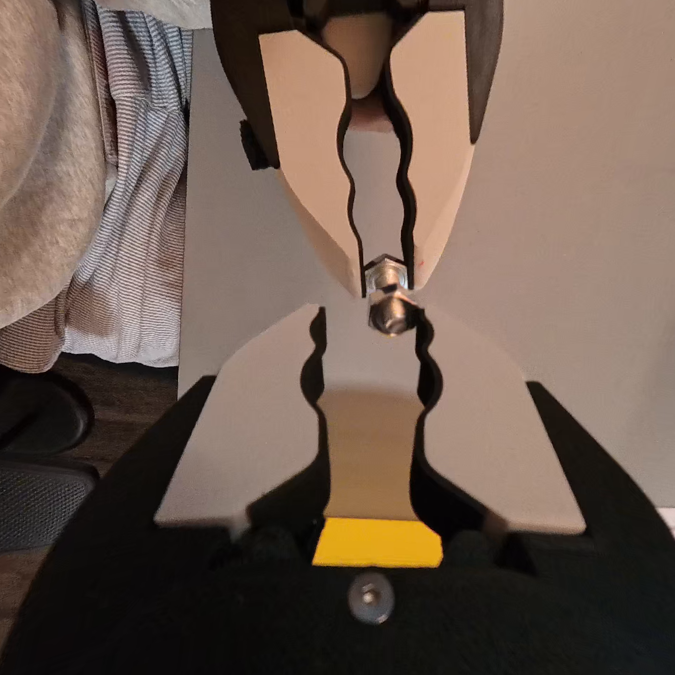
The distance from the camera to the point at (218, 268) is 30 centimetres.
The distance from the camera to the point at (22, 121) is 22 centimetres.
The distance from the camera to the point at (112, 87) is 30 centimetres.
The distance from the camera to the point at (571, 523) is 6 centimetres.
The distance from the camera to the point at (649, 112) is 27 centimetres.
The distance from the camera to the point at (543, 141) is 28 centimetres.
